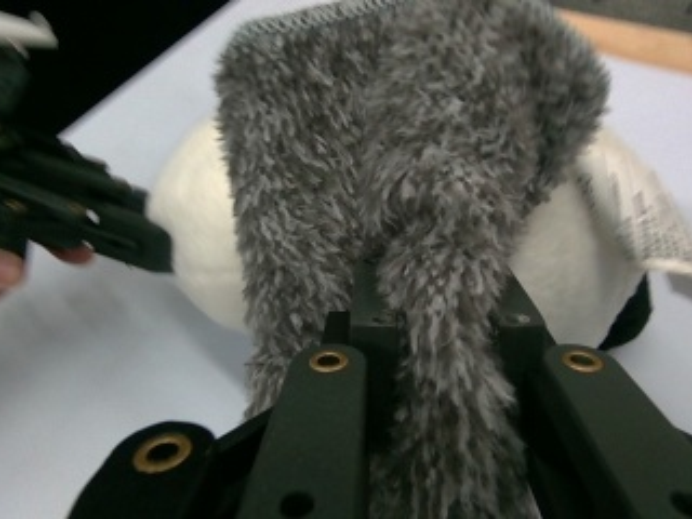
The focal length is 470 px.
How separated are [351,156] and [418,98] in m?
0.02

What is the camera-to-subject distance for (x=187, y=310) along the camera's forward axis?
0.32 meters

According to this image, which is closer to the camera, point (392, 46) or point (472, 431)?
point (472, 431)

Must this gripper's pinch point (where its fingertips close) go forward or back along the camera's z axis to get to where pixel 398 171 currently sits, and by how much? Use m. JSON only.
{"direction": "back", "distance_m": 0.025}

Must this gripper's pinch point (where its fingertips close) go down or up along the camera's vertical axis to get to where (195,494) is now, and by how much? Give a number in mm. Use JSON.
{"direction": "down", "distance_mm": 19}

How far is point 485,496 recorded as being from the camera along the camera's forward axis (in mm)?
69

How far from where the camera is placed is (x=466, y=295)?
7.7cm

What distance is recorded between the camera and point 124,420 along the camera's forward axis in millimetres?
286

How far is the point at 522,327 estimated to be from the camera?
7.3cm

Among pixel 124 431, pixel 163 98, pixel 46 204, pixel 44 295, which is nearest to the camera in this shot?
pixel 46 204

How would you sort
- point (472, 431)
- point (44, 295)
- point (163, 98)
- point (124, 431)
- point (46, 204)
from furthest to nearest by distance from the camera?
point (163, 98) → point (44, 295) → point (124, 431) → point (46, 204) → point (472, 431)

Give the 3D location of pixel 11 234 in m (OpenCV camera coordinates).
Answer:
(-0.137, -0.010, 0.206)

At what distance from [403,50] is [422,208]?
33mm

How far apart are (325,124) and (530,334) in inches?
2.30

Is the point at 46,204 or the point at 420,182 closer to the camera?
the point at 420,182

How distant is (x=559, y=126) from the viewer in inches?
3.59

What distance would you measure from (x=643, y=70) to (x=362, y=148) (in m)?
0.31

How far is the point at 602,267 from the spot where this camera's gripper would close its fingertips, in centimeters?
5.8

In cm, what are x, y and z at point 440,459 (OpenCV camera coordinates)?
(1.4, 3.1, 7.1)

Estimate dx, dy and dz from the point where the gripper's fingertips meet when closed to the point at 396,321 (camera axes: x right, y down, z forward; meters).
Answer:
(-0.010, 0.004, -0.032)

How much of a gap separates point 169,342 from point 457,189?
267 millimetres

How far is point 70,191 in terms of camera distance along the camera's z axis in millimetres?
254

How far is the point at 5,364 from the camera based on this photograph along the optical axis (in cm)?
33.9

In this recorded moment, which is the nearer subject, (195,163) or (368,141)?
(368,141)

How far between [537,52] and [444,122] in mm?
23

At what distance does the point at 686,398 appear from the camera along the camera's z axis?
0.648 ft

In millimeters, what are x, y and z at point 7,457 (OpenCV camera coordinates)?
(-200, 118, 298)
